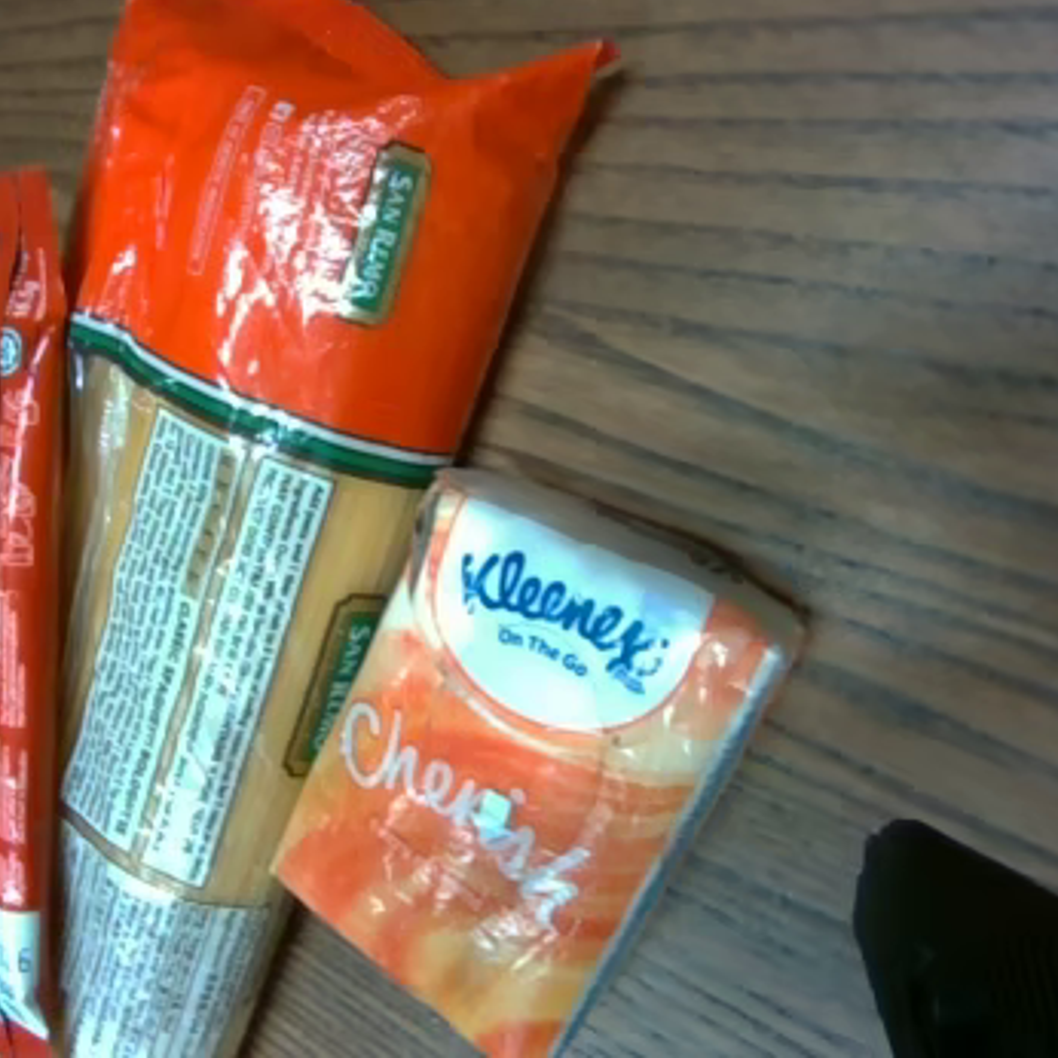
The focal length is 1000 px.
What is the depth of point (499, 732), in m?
0.133
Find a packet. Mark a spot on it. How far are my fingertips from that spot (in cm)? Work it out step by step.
Where the fingertips would meet: pixel (389, 868), depth ≈ 9.5 cm
Packet: pixel (579, 655), depth ≈ 12.7 cm
Forward = object depth - fingertip depth = 12.7 - 9.5 = 3.2 cm
Right of the fingertips ≈ 2.4 cm
Down from the fingertips ≈ -1.5 cm
Total distance = sqrt(forward^2 + right^2 + down^2) = sqrt(3.2^2 + 2.4^2 + (-1.5)^2) = 4.3 cm
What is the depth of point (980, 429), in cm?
12.8
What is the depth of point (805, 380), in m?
0.139
